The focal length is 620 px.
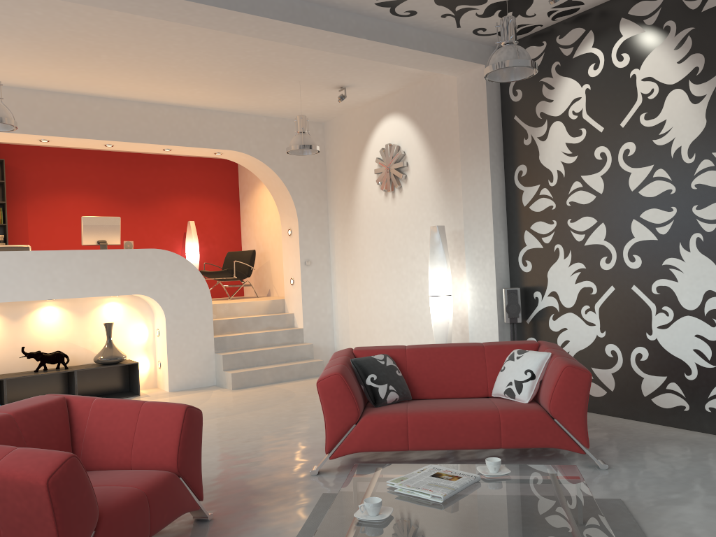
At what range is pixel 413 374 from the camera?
4676mm

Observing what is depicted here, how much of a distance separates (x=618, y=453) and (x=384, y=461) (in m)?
1.61

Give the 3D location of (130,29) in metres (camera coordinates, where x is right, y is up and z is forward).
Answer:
(-1.95, 2.04, 5.30)

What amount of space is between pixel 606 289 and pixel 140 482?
403cm

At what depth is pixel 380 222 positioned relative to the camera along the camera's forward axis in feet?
25.9

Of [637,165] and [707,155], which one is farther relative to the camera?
[637,165]

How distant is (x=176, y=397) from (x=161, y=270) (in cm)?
153

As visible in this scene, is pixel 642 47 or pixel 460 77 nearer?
pixel 642 47

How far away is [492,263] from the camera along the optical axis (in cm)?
608

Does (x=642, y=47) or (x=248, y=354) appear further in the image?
(x=248, y=354)

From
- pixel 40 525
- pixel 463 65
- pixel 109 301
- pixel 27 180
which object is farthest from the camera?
pixel 27 180

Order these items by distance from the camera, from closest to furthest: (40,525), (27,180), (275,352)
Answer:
(40,525) → (275,352) → (27,180)

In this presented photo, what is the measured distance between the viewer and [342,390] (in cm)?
408

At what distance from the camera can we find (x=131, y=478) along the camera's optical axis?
2976 millimetres

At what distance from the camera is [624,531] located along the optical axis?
301 centimetres

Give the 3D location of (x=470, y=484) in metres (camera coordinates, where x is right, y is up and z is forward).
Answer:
(0.53, -1.02, 2.93)

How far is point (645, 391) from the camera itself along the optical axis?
5.04 metres

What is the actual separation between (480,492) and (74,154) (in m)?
9.00

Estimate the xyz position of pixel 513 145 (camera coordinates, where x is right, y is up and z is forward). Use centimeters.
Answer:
(152, 121, 606)

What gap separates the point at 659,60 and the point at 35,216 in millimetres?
8616

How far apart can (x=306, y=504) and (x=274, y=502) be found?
0.67ft

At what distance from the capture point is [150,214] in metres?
10.4

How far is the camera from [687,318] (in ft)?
15.5
